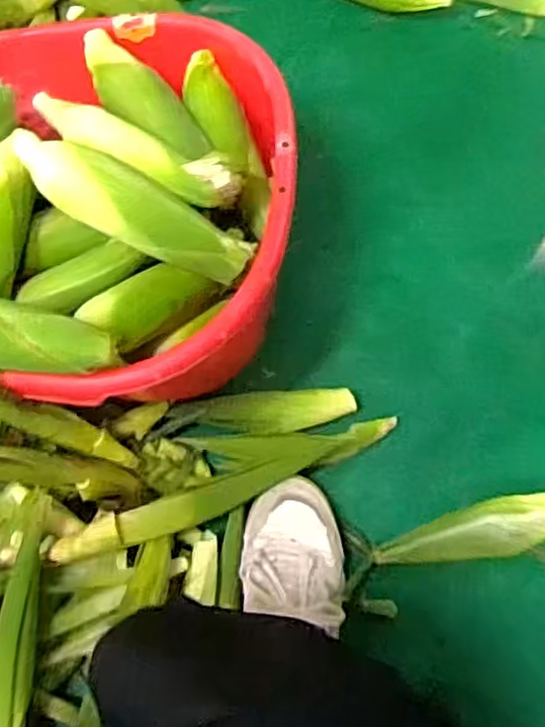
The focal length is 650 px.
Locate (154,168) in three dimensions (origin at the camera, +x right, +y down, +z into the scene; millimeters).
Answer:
(-114, -188, 594)

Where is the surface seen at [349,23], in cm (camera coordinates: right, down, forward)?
(12.4, -54.8, 98.9)

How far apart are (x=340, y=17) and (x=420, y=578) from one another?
0.823 m

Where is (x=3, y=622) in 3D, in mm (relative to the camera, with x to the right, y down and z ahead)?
(-254, 238, 625)

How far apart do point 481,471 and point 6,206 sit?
57.6 cm

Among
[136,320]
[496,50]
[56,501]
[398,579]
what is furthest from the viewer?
[496,50]

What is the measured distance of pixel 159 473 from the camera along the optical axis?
716 millimetres

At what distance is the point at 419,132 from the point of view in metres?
0.910

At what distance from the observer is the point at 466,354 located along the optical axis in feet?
2.615

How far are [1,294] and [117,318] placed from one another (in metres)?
0.142

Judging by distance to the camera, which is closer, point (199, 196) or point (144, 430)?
point (199, 196)

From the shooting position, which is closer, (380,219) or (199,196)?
(199,196)

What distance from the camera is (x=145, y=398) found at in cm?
71.5

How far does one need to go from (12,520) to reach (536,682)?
1.739 feet

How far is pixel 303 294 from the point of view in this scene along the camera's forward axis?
829 millimetres

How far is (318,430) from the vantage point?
0.746 meters

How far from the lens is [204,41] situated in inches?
27.62

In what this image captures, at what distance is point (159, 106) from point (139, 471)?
1.297 feet

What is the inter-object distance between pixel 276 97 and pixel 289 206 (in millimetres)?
137

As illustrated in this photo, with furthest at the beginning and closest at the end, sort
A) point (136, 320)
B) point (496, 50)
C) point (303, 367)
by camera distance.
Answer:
1. point (496, 50)
2. point (303, 367)
3. point (136, 320)

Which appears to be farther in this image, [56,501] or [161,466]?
[161,466]

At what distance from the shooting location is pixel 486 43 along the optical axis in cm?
96.1

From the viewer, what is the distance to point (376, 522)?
73.1 cm
